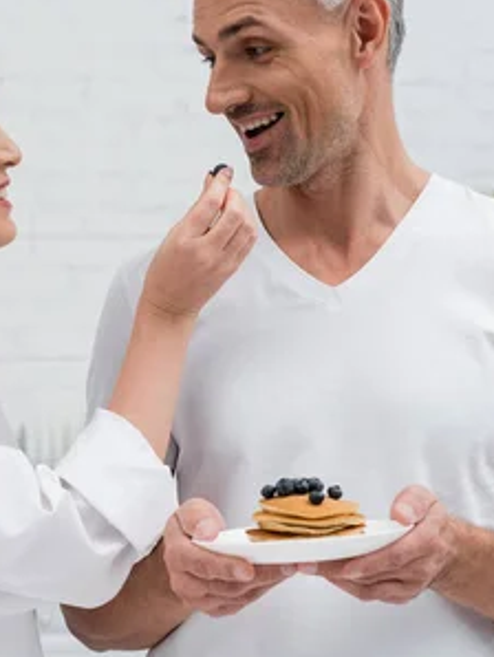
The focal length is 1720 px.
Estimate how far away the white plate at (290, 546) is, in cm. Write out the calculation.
Endpoints: (195, 544), (409, 530)
Physical span ≈ 19.5 cm
Span in pixels = √((409 - 195)² + (544 - 530)²) = 214 px
Distance from the camera = focal length · physical span / span in pixels = 1720 · 19.5 / 214 = 156.7 cm
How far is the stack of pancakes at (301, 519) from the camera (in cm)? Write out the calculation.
Endpoints: (252, 516), (363, 517)
Physical span ≈ 10.5 cm
Span in pixels = √((363 - 252)² + (517 - 516)²) = 111 px
Distance from the camera = focal length · physical span / span in pixels = 1720 · 10.5 / 111 = 162.7 cm
